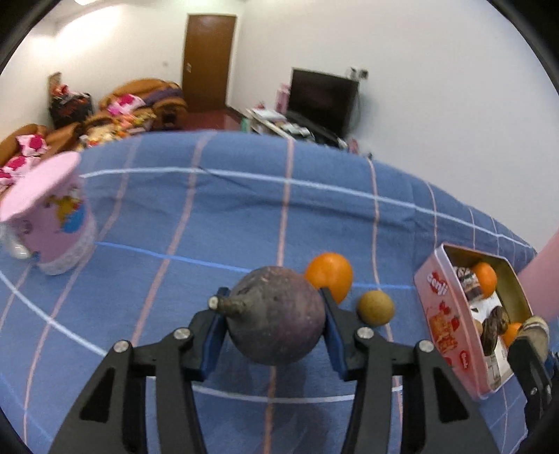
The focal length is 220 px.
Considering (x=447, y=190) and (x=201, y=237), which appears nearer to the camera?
(x=201, y=237)

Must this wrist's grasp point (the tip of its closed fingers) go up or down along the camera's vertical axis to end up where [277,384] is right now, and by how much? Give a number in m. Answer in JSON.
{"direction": "down", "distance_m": 0.050}

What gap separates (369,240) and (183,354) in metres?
0.186

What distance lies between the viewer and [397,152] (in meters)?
1.088

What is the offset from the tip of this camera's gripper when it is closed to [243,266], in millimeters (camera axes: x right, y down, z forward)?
(-23, -14, 31)

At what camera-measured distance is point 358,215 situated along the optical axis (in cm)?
19.6

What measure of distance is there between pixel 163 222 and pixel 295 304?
0.152 m

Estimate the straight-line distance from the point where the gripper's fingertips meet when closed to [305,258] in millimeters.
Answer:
56

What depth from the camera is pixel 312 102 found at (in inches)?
56.64

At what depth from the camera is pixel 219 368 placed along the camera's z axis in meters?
0.106

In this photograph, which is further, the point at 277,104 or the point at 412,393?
the point at 277,104

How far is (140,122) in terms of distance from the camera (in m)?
1.405

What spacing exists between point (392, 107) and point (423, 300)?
136.4 centimetres

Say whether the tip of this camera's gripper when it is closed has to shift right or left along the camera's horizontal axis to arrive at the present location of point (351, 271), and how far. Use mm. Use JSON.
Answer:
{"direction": "right", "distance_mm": 54}

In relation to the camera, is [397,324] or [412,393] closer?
[412,393]

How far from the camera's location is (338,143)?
4.194 ft

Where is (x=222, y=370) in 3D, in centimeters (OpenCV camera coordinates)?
(-3.0, 7.7, 10.5)

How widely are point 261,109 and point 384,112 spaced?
136.6cm

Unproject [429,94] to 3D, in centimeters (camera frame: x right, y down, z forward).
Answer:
(87.7, -80.6, 74.1)

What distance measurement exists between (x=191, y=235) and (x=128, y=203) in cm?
9.4

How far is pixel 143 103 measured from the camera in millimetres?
2200

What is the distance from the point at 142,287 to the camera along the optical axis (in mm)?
131

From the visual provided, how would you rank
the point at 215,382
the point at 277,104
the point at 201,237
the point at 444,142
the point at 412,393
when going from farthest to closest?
the point at 277,104, the point at 444,142, the point at 201,237, the point at 215,382, the point at 412,393

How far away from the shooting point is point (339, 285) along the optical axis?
5.21 inches

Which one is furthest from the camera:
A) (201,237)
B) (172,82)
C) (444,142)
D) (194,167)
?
(172,82)

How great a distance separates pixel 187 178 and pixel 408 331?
0.800 feet

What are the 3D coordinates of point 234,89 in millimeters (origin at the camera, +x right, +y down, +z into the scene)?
(-720, -2754, 3214)
